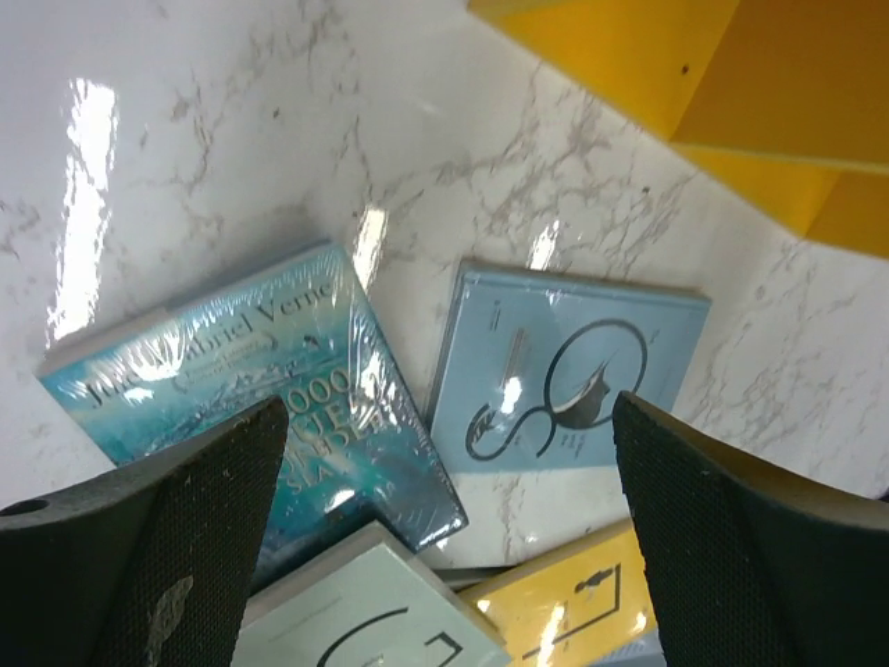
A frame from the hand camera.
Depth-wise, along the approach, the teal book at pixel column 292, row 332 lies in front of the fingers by 9.5 cm.
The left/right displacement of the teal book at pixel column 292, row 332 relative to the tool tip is 7.9 cm left.
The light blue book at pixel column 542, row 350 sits 23.0 cm from the gripper's fingertips.
